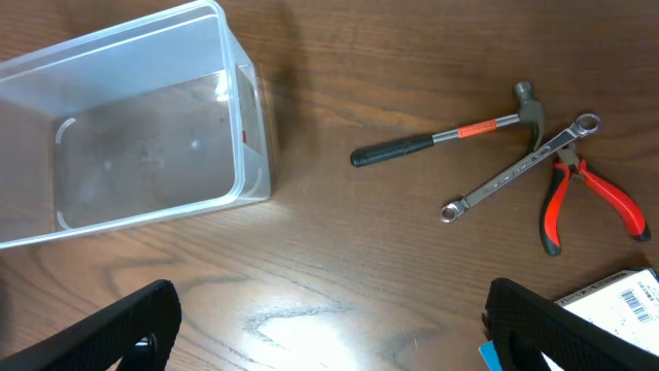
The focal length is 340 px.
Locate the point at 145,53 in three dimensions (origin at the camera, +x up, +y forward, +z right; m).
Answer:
(0.134, 0.339, -0.185)

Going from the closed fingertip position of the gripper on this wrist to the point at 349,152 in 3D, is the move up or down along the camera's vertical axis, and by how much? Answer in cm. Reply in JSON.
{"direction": "up", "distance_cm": 6.8}

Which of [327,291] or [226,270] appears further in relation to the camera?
[226,270]

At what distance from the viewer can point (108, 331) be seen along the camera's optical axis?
0.067 metres

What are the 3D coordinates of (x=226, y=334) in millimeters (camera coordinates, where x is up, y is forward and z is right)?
(-157, 348, -105)

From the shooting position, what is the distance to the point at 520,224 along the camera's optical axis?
0.305m

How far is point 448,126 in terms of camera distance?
0.330 m

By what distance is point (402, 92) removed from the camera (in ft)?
1.130

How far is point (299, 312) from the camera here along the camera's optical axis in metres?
0.335

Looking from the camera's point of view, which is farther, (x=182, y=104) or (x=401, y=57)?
(x=182, y=104)

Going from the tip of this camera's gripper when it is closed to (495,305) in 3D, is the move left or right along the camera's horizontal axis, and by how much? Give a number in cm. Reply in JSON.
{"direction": "right", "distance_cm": 4.7}

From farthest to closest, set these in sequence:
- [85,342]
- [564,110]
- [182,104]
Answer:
[182,104], [564,110], [85,342]

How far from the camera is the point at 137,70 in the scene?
367mm

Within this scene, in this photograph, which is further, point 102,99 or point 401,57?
point 102,99

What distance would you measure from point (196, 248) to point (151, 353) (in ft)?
0.997

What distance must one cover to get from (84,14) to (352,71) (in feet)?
1.261

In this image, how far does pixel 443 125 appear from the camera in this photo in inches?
13.05

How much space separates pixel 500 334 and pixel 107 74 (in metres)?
0.430

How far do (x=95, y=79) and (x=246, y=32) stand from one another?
178 mm

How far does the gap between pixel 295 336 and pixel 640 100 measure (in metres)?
0.389

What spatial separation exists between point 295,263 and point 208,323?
0.115 m

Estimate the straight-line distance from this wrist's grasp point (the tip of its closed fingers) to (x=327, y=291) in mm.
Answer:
248

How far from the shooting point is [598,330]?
64mm

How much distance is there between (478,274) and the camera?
306 mm

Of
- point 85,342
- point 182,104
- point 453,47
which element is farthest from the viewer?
point 182,104

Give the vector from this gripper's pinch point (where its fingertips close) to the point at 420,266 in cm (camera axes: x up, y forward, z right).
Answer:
(-4.4, 22.3, 9.0)

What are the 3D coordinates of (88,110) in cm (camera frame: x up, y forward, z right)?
(9.4, 42.7, -30.8)
